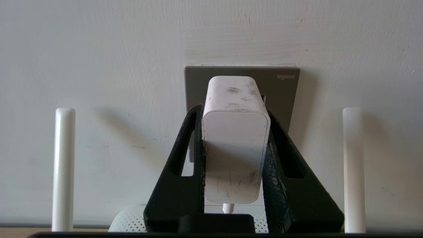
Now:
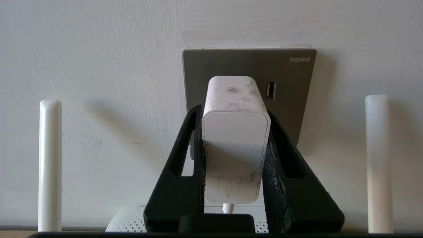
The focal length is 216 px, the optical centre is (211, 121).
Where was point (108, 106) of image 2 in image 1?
[116, 114]
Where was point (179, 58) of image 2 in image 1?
[181, 73]
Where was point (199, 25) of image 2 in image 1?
[199, 46]
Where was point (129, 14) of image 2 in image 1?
[138, 35]
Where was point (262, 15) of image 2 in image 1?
[253, 39]
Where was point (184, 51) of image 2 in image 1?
[186, 67]
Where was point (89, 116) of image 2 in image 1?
[98, 122]
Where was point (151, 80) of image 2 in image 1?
[156, 91]
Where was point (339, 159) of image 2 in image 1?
[322, 163]
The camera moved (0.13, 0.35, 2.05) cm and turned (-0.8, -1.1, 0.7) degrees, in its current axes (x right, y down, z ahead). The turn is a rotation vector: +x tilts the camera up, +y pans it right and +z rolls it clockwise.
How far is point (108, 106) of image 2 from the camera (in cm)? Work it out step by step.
Same point in image 1: (116, 114)
Lens distortion: small
Without the rotation = (116, 114) rotated by (0.8, 1.1, -0.7) degrees = (121, 112)
Disparity in x = 121 - 108 = 13 px
Pixels from centre = 121 - 211 = -90 px
Depth = (focal length · move right - pixels from centre · move ahead) / disparity = (216 · 0.13 - (-90) · 2.05) / 13 = (28.08 - (-184.5)) / 13 = 212.58 / 13 = 16.4 cm
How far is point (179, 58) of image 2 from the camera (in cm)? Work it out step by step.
Same point in image 1: (181, 73)
Lens distortion: small
Without the rotation = (181, 73) rotated by (0.8, 1.1, -0.7) degrees = (185, 70)
Disparity in y = 70 - 58 = 12 px
Pixels from centre = 70 - 121 = -51 px
Depth = (focal length · move down - pixels from centre · move ahead) / disparity = (216 · 0.35 - (-51) · 2.05) / 12 = (75.6 - (-104.55)) / 12 = 180.15 / 12 = 15.0 cm
